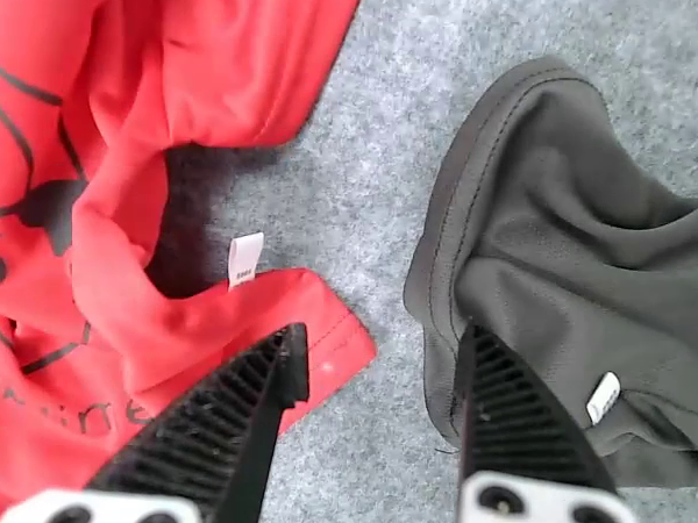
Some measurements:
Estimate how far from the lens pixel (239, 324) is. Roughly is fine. 0.18 m or so.
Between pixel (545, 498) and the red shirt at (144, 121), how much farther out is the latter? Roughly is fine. 0.07 m behind.
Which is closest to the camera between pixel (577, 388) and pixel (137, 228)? That would be pixel (137, 228).
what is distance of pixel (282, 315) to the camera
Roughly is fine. Estimated at 0.19 m.
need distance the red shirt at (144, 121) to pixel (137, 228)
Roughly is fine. Just about 0.03 m.
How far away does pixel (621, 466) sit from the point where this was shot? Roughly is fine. 0.22 m.
